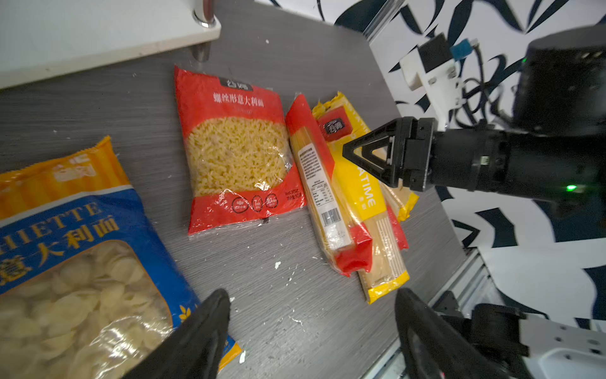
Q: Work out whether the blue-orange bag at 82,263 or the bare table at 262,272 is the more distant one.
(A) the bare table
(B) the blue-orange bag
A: (A)
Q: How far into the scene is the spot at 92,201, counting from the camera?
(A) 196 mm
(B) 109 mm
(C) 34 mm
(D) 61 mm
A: (A)
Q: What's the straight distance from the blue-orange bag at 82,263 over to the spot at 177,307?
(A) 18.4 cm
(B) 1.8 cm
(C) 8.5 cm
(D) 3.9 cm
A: (C)
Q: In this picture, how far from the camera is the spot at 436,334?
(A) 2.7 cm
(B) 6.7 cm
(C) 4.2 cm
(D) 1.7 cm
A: (B)
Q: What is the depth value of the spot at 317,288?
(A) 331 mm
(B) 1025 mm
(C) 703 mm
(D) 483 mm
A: (A)
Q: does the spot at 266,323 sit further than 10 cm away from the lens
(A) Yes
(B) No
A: (A)
